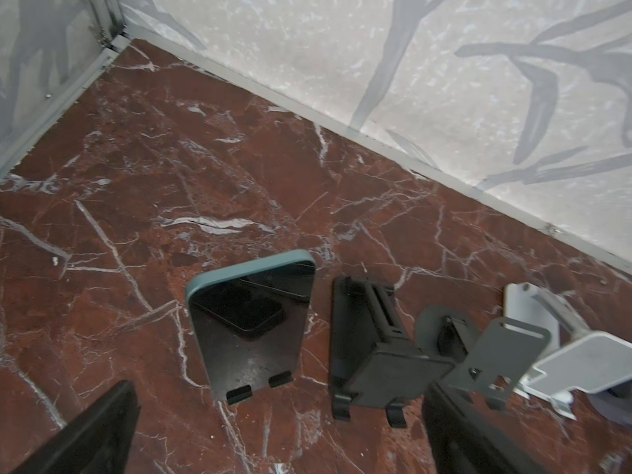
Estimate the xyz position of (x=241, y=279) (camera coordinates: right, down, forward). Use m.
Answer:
(-0.038, 0.020, 0.141)

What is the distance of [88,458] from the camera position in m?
0.066

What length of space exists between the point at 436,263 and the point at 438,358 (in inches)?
6.65

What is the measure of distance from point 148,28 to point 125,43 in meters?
0.045

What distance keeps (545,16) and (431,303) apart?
277 mm

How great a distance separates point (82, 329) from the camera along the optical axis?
245 millimetres

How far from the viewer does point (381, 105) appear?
1.320 feet

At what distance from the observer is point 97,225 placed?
27.8 cm

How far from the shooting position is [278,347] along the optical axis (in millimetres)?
206

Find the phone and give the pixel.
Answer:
[252, 329]

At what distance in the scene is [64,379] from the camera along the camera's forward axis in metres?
0.229

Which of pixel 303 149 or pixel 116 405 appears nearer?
pixel 116 405

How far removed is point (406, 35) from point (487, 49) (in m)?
0.082

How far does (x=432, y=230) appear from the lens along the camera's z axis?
394 millimetres

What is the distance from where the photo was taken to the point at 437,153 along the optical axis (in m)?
0.437

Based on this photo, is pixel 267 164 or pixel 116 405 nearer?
pixel 116 405

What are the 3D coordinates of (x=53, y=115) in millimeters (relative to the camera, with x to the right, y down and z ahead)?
(-312, -135, 306)

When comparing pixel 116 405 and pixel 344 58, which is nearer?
pixel 116 405
